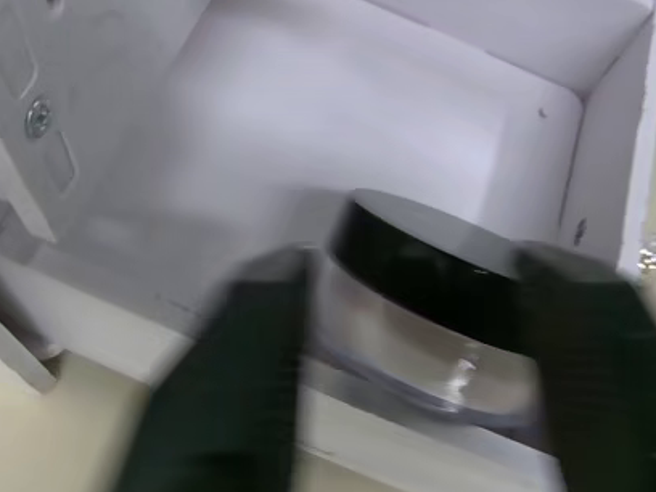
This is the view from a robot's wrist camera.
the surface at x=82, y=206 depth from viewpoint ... 10 cm
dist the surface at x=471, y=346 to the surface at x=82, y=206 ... 7 cm
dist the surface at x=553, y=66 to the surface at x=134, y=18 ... 15 cm
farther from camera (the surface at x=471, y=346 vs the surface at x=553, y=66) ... the surface at x=553, y=66
